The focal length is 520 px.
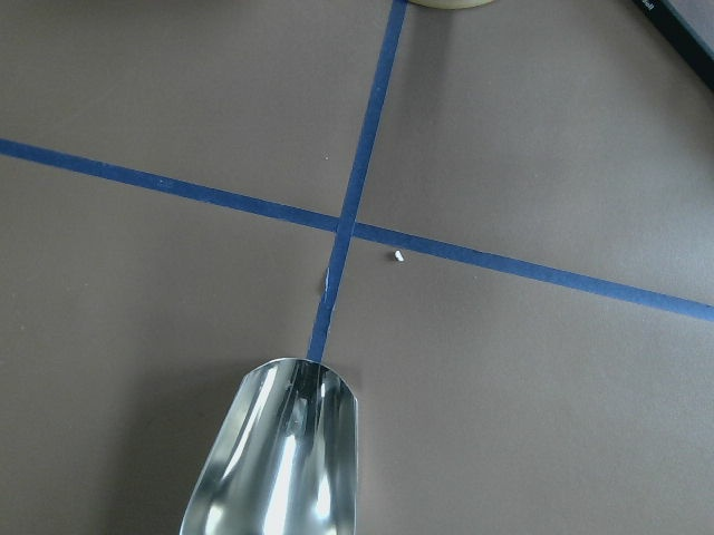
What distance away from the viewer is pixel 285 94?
1.113 ft

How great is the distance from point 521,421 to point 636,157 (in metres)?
0.191

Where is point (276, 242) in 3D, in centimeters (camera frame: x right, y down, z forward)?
(-5.3, -1.5, 33.4)

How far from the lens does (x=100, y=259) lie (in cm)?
33.1

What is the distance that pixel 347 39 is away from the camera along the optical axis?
342 mm

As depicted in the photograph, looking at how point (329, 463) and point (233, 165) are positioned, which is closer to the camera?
point (329, 463)

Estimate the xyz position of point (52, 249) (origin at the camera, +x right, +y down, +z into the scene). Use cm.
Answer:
(-19.6, -1.1, 33.0)

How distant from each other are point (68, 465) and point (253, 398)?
128 mm

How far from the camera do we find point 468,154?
0.341 meters

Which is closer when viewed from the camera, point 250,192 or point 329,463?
point 329,463

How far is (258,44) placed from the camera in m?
0.340

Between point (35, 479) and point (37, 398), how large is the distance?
51 mm

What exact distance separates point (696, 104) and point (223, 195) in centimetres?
32.2

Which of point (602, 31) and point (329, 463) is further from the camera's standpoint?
point (602, 31)

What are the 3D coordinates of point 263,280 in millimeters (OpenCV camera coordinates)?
(-61, 9, 333)

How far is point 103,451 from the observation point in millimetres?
325

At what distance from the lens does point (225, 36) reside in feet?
1.116

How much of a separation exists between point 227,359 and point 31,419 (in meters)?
0.128

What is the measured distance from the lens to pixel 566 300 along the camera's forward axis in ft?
1.109

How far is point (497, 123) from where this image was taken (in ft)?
1.123

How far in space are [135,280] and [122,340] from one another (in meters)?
0.039
